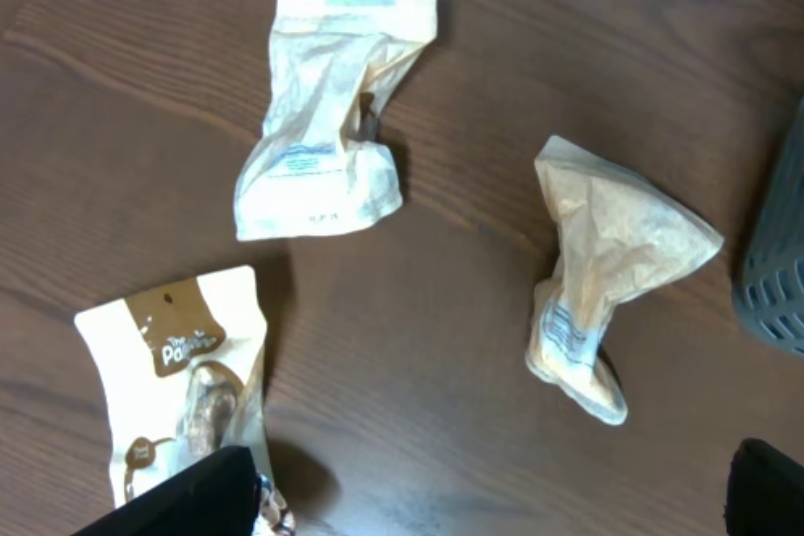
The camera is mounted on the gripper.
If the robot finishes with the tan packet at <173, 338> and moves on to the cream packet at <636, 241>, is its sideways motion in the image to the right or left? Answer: right
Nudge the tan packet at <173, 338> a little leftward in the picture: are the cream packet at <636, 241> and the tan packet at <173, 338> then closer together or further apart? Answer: further apart
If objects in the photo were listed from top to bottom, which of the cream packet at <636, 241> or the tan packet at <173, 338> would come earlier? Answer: the cream packet
